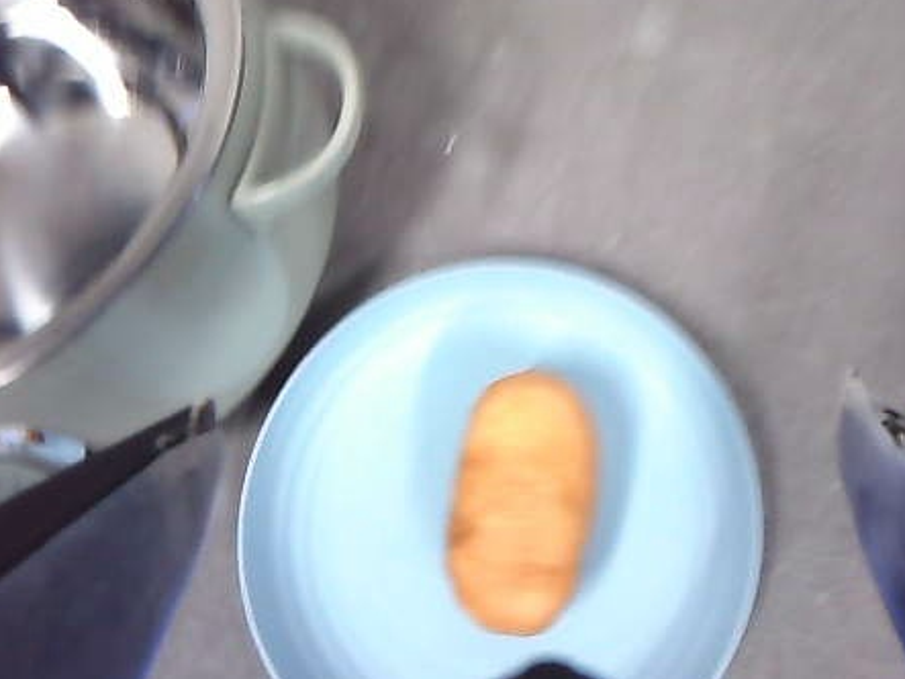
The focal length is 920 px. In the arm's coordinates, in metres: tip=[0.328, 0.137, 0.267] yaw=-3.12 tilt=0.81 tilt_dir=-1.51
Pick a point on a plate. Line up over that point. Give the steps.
Plate: at (370, 649)
Spot straight below the gripper: (552, 575)
Error right in the picture ≈ -0.070 m
Error up in the picture ≈ -0.021 m
Picture right, in the arm's axes = (cos(yaw), sin(yaw)) = (cos(-3.12), sin(-3.12)) = (-1.000, -0.022)
Picture up, in the arm's axes = (-sin(yaw), cos(yaw)) = (0.022, -1.000)
Move = error right × picture right + error up × picture up = -0.070 × (-1.000, -0.022) + (-0.021) × (0.022, -1.000) = (0.070, 0.023) m
New position = tip + move = (0.328, 0.137) + (0.070, 0.023) = (0.398, 0.160) m
Distance to move = √(0.070² + 0.023²) = 0.074 m
Lined up before moving (within 0.02 m)? 0.074 ≥ 0.02, so no
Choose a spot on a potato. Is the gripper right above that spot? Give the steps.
Potato: at (526, 483)
Spot straight below the gripper: (552, 575)
Error right in the picture ≈ -0.008 m
Error up in the picture ≈ 0.030 m
Picture right, in the arm's axes = (cos(yaw), sin(yaw)) = (cos(-3.12), sin(-3.12)) = (-1.000, -0.022)
Picture up, in the arm's axes = (-sin(yaw), cos(yaw)) = (0.022, -1.000)
Move = error right × picture right + error up × picture up = -0.008 × (-1.000, -0.022) + 0.030 × (0.022, -1.000) = (0.009, -0.030) m
New position = tip + move = (0.328, 0.137) + (0.009, -0.030) = (0.337, 0.107) m
Distance to move = √(0.009² + (-0.030)²) = 0.031 m
Lined up (within 0.02 m)? 0.031 ≥ 0.02, so no
